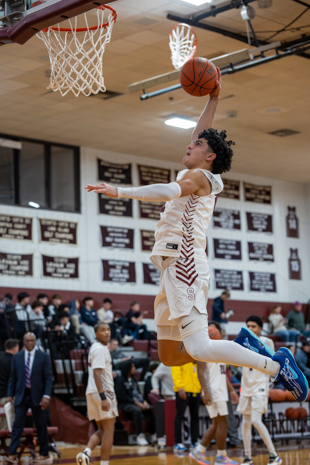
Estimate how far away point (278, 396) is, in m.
11.58
